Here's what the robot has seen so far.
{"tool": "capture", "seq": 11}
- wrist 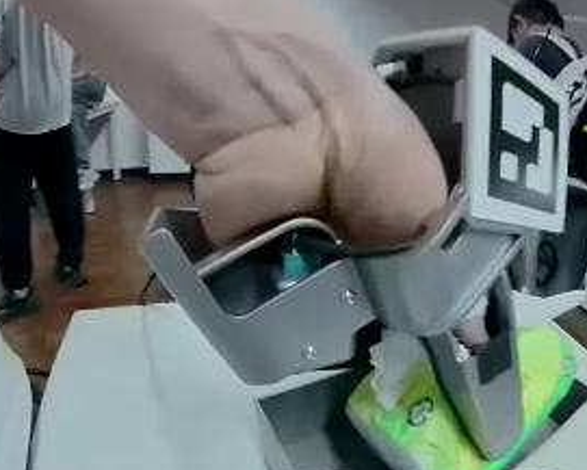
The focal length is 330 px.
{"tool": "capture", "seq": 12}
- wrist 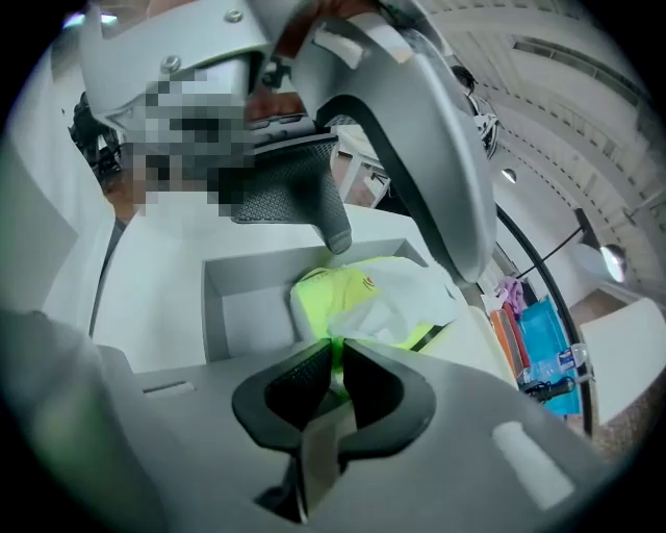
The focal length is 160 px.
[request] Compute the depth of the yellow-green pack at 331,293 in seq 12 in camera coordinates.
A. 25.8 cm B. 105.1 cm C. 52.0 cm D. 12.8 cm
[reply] D. 12.8 cm
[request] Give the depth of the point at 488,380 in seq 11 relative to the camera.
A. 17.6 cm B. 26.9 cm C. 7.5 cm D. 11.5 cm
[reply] D. 11.5 cm
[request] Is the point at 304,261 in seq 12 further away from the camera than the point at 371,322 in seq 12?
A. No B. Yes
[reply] B. Yes
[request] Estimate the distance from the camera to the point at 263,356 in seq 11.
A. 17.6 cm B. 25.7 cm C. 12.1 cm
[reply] C. 12.1 cm
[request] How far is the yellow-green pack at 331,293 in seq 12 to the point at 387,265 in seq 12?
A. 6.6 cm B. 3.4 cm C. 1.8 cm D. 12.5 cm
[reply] A. 6.6 cm
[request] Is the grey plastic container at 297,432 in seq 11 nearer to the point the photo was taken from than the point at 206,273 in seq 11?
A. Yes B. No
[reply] B. No
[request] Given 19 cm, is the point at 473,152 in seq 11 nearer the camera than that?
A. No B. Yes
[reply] B. Yes
